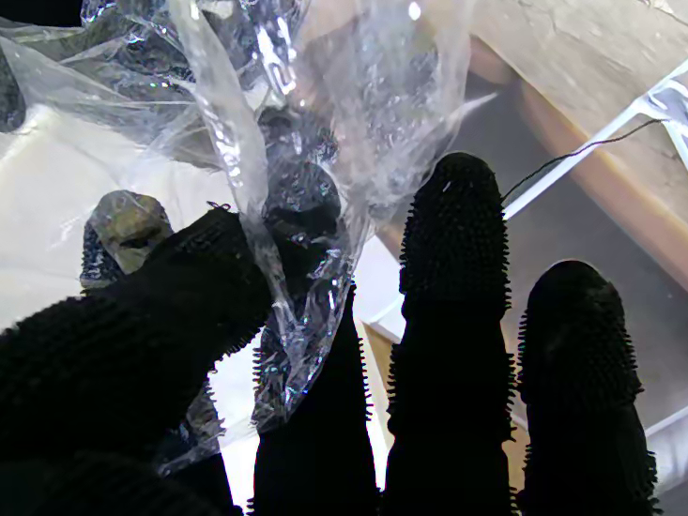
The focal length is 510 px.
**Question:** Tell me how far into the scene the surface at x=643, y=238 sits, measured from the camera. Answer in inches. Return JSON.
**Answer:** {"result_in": 18}

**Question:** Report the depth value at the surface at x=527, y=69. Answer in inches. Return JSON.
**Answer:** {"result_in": 19}

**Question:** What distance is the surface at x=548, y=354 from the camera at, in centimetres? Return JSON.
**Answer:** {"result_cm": 11}

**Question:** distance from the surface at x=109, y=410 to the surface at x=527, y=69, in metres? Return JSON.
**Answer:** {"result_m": 0.51}

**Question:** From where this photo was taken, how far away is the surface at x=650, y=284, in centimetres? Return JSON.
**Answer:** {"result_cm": 45}

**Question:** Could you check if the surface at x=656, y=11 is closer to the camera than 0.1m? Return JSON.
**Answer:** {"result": false}

